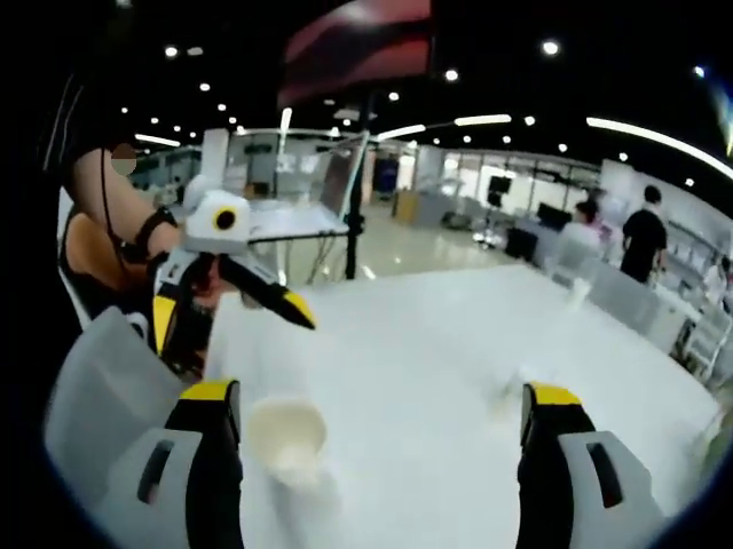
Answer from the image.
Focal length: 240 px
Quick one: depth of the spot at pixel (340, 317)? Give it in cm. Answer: ~50.0 cm
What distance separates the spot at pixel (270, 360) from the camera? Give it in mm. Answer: ~355 mm
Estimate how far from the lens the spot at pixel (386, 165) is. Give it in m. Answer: ~5.358 m
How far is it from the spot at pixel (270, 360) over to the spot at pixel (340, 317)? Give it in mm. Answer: ~183 mm
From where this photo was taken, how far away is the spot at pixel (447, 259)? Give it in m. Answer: ~3.625 m
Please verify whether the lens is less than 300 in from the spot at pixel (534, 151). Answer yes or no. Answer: Yes
